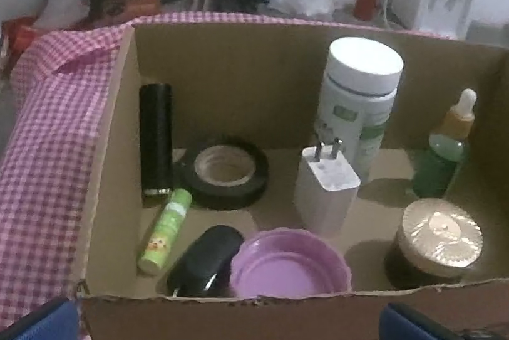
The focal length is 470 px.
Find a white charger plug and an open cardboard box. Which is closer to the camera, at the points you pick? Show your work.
White charger plug: at (325, 184), depth ≈ 28.3 cm
Open cardboard box: at (342, 335), depth ≈ 17.9 cm
Compare the depths: 17.9 < 28.3
Closer: open cardboard box
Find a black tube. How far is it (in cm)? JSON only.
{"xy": [154, 139], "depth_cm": 31.5}
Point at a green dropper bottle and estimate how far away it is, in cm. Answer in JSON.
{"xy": [443, 150], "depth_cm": 30.6}
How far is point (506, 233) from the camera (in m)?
0.32
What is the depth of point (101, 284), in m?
0.18
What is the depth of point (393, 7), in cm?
167.3
